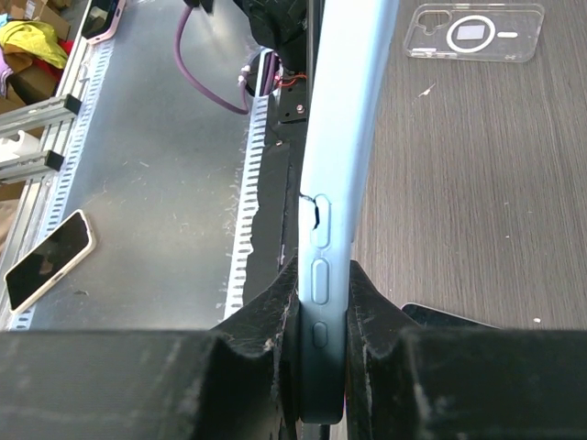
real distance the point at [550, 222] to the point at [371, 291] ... 33.1 cm
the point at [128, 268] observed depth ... 56.6 cm
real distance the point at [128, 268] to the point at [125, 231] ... 5.9 cm
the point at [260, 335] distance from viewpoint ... 7.9 cm
